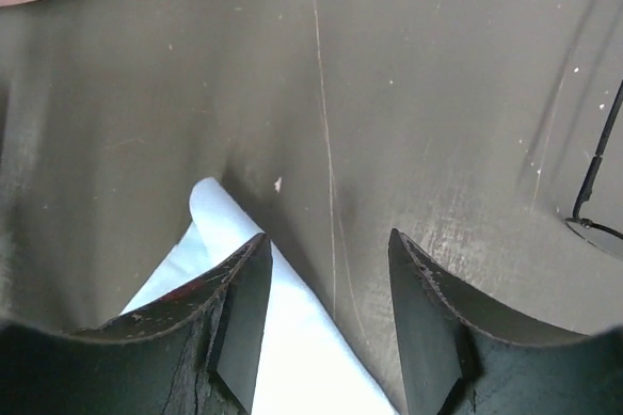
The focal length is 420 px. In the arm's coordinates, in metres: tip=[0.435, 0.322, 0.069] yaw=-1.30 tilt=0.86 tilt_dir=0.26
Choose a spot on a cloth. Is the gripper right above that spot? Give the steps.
Cloth: pixel (316, 392)
Spot straight below the gripper: (330, 226)
Gap right in the image ≈ -0.006 m
Gap up in the image ≈ -0.080 m
Image right, in the arm's axes = (cos(yaw), sin(yaw)) = (cos(-1.30), sin(-1.30)) = (0.267, -0.964)
Image up, in the arm's axes = (-sin(yaw), cos(yaw)) = (0.964, 0.267)
Move = gap right × image right + gap up × image up = -0.006 × (0.267, -0.964) + (-0.080) × (0.964, 0.267) = (-0.079, -0.016) m
Goal = tip + move = (0.435, 0.322) + (-0.079, -0.016) = (0.356, 0.306) m
Length of the move = √((-0.079)² + (-0.016)²) = 0.081 m
Lined up (within 0.02 m)? 0.081 ≥ 0.02, so no
